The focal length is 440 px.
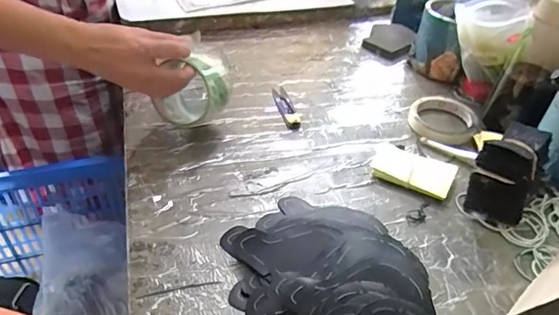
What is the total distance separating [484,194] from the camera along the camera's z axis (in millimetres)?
476

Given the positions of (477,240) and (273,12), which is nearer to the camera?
(477,240)

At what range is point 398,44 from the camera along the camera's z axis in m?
0.770

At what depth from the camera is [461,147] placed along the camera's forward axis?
0.583 metres

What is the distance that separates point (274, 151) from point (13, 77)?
17.11 inches

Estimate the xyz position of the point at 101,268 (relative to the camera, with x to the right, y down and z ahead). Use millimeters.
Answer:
(-356, 220, 878)

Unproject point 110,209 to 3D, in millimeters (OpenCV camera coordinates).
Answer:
(-326, 100, 850)

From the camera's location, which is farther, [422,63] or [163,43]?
[422,63]

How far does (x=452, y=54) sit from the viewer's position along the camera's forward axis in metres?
0.679

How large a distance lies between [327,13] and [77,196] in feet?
1.940

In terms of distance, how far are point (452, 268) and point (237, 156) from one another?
0.272m

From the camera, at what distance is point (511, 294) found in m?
0.427

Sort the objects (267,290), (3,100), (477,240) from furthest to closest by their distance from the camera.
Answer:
(3,100) → (477,240) → (267,290)

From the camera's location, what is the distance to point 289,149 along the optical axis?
0.566m

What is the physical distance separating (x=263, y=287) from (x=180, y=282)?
7.8 cm

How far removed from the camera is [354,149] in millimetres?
576

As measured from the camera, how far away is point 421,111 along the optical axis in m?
0.634

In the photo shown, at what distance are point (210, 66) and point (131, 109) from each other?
0.129m

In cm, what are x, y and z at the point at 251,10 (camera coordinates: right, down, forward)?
(-5.2, -27.1, 81.3)

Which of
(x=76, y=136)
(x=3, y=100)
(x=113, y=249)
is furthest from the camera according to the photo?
(x=113, y=249)

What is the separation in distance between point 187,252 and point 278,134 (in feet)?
0.704

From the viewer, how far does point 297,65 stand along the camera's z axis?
0.730m

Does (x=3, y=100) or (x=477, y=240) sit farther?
(x=3, y=100)
